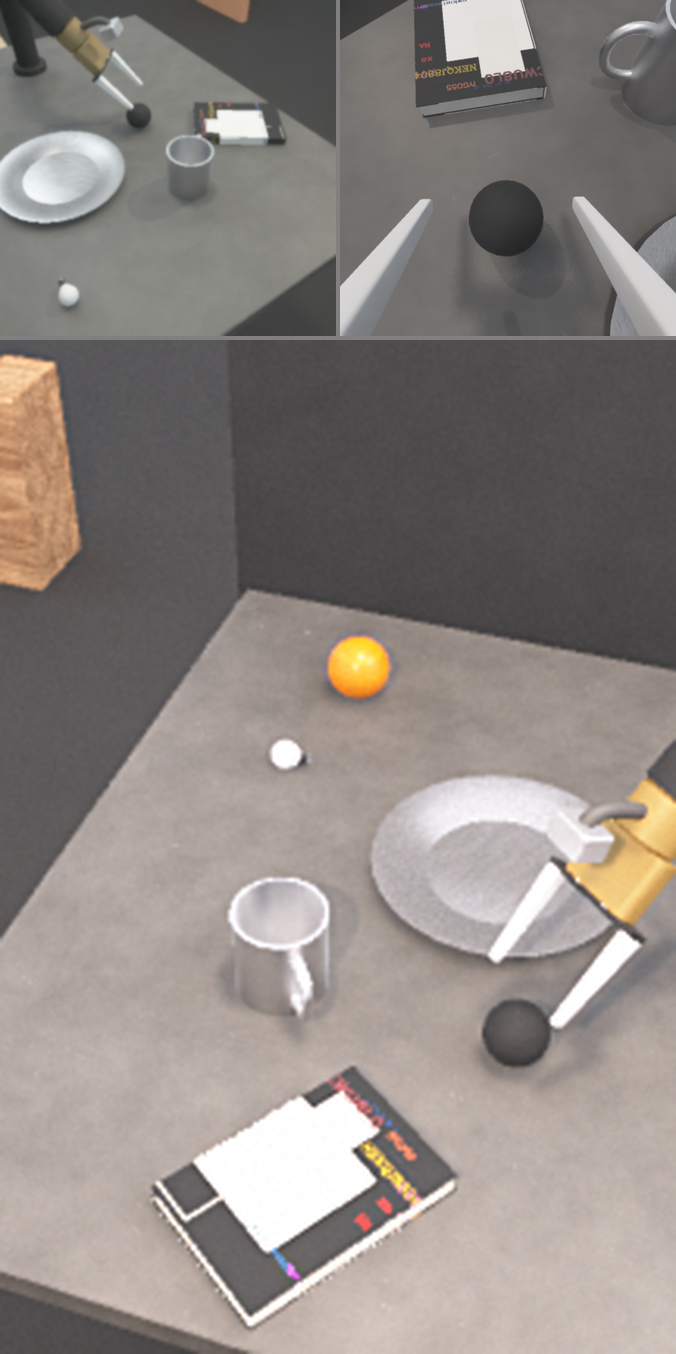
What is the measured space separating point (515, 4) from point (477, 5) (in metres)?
0.046

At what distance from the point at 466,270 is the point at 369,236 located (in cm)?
9.2

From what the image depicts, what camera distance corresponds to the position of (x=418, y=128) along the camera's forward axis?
25.1cm

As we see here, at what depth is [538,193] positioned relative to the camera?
21.8cm

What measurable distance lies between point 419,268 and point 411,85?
0.639 ft

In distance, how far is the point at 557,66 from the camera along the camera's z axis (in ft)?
0.897

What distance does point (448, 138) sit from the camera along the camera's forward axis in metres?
0.244

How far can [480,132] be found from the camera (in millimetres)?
245

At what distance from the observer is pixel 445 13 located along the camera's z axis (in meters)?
0.287

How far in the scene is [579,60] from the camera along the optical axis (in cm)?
27.6

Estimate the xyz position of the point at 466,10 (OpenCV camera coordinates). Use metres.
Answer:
(-0.049, -0.190, 0.288)

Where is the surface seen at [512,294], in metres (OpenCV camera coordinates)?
(0.004, 0.100, 0.188)

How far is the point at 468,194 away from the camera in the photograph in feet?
0.725

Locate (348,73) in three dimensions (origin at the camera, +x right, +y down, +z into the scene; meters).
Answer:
(-0.188, -0.111, 0.284)

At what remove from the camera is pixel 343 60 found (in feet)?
0.959

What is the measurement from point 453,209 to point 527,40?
199mm
